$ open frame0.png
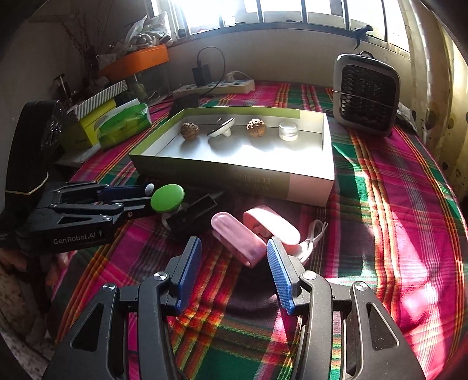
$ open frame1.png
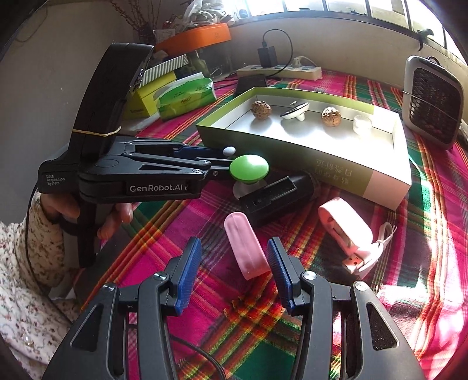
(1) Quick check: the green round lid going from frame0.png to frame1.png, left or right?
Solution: Right
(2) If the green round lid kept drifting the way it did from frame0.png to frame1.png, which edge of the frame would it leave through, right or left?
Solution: Right
